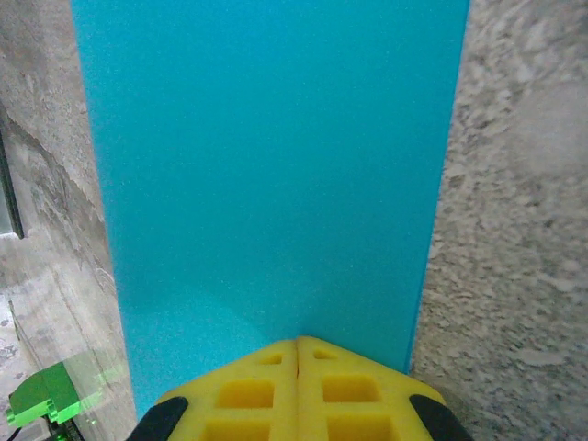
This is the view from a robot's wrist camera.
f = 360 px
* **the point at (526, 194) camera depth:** 5.1 cm
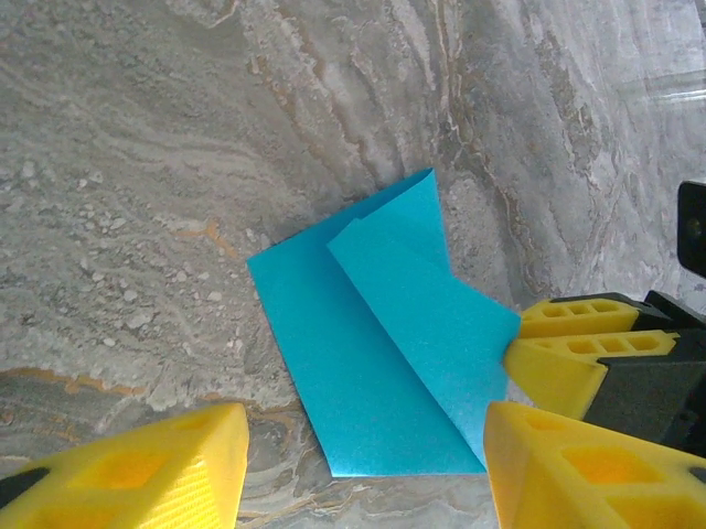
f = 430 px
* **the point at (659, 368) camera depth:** 15.7 cm
